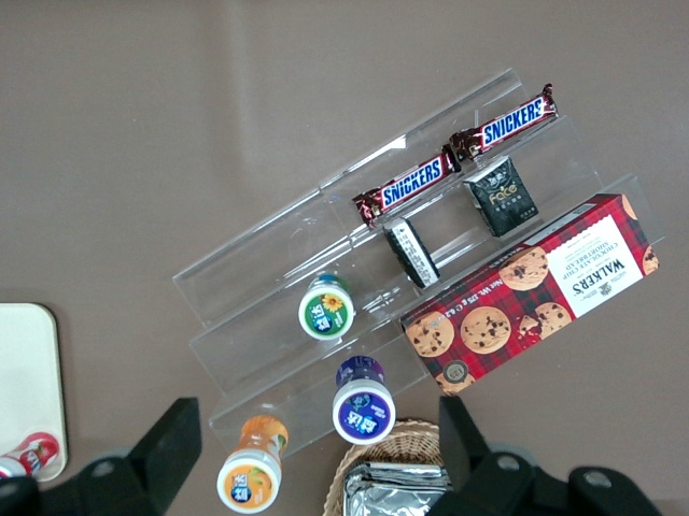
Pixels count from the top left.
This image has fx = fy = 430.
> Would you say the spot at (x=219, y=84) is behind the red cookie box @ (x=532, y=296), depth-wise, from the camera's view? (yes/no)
yes
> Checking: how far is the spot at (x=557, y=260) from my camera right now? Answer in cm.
about 40.5 cm
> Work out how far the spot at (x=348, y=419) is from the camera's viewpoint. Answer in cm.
about 36.9 cm
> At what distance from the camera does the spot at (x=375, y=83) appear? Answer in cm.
about 56.0 cm
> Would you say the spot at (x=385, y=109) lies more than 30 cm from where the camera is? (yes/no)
yes
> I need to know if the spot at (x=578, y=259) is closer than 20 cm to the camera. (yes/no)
no
